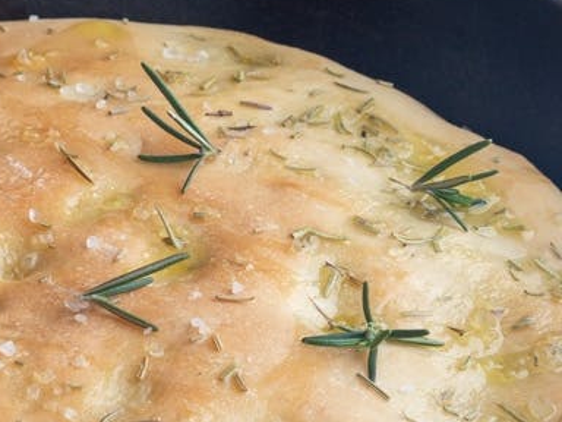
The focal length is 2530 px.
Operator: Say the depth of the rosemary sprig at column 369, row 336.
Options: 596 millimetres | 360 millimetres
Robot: 596 millimetres
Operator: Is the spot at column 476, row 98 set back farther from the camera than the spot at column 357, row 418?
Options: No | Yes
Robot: Yes
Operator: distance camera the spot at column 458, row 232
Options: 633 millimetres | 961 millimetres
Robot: 633 millimetres
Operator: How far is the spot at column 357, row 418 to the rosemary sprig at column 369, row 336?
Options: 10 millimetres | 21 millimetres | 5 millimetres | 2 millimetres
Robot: 21 millimetres
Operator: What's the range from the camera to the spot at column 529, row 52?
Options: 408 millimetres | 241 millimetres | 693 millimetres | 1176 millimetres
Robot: 693 millimetres
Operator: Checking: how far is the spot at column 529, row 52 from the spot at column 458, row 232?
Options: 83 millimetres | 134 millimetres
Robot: 83 millimetres
